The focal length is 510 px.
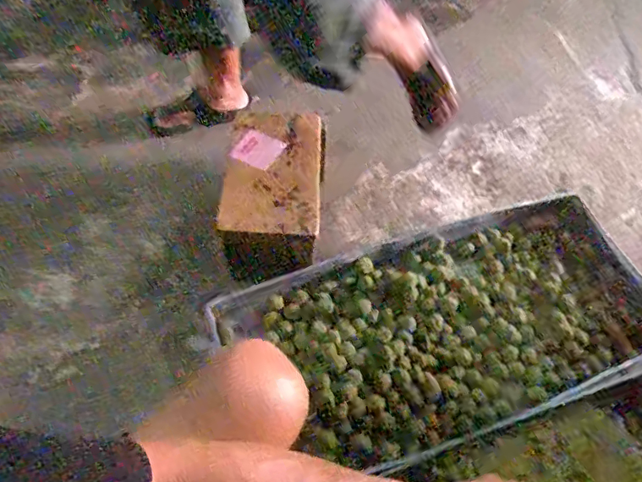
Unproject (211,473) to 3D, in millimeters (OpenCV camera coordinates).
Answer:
(-80, 171, 367)

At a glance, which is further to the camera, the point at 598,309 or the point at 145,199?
the point at 598,309

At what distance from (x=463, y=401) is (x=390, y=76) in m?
0.638

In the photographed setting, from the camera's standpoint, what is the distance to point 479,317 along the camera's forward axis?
0.935m

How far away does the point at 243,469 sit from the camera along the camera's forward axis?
0.380 metres

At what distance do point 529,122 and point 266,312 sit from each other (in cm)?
85.6

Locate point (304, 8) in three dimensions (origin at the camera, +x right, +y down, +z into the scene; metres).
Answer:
(-0.025, -0.365, 0.801)

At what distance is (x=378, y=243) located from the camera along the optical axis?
1.008 metres

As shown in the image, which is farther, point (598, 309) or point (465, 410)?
point (598, 309)

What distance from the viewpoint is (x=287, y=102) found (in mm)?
1019

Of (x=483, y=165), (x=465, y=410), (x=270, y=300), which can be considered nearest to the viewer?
(x=465, y=410)

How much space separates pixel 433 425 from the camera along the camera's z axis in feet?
2.702

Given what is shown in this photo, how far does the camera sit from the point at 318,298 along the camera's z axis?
948 millimetres

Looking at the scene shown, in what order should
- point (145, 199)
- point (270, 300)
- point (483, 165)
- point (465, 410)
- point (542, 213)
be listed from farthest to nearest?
1. point (483, 165)
2. point (542, 213)
3. point (270, 300)
4. point (465, 410)
5. point (145, 199)

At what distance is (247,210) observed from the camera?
89.1 cm

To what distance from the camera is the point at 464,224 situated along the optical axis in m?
1.060

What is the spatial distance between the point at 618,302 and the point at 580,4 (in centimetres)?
116.5

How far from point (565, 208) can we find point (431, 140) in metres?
0.325

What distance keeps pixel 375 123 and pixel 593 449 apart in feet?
2.429

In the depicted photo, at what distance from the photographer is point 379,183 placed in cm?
115.0

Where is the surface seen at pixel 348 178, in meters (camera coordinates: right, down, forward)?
(0.064, -0.149, 1.194)

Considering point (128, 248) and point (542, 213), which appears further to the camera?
point (542, 213)

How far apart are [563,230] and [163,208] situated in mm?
786
